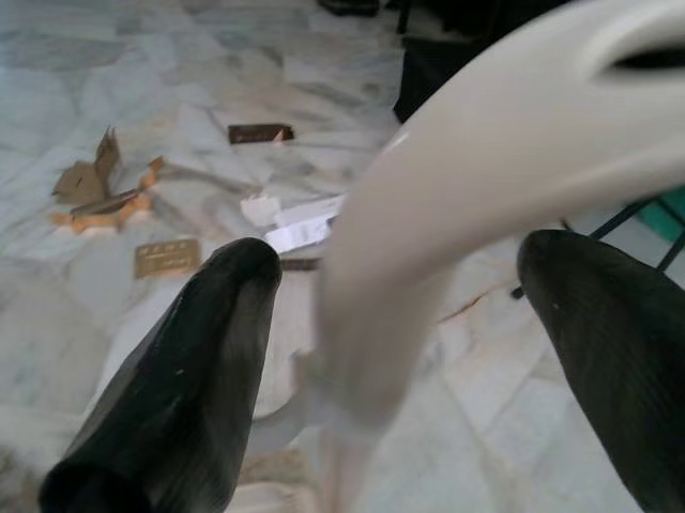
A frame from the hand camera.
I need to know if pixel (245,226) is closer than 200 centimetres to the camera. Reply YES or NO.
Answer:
YES
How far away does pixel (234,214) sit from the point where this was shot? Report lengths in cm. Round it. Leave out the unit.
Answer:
109
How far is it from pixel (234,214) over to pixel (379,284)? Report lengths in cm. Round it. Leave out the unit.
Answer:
106
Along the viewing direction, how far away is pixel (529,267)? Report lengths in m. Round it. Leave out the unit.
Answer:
0.10
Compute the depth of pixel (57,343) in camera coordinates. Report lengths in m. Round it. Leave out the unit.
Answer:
0.83
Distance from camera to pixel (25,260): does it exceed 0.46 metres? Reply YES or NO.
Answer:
YES
